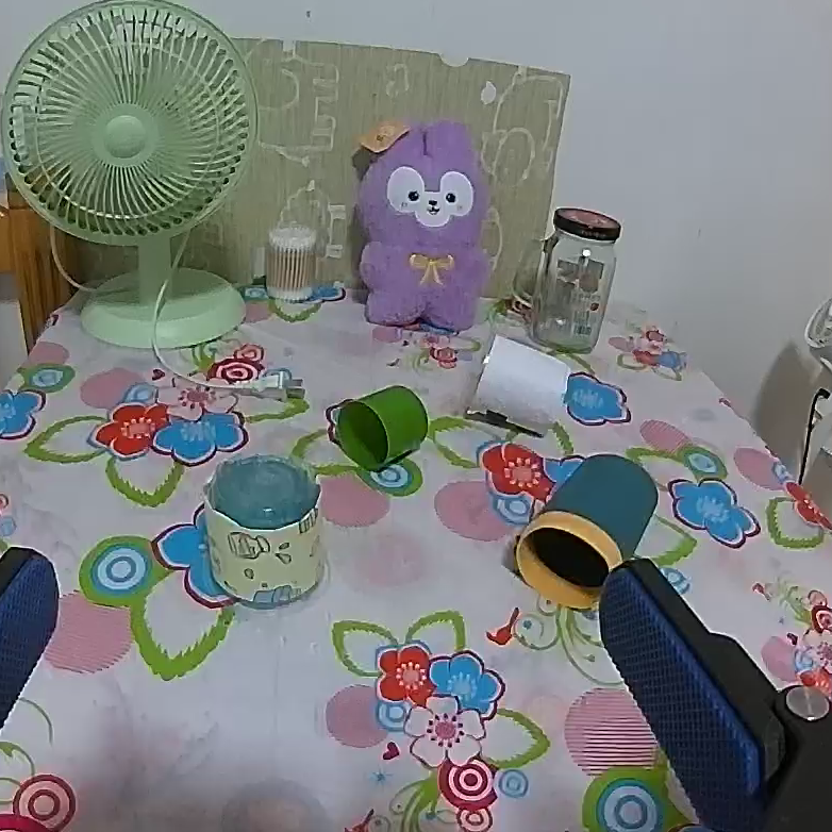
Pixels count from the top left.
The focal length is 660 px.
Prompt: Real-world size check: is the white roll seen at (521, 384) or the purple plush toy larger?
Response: The purple plush toy.

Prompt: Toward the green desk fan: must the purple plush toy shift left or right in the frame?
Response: Left.

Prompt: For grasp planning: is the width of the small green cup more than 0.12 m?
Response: No.

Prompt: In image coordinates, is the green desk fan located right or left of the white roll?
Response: Left.

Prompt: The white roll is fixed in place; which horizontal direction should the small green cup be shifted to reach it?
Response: Right.

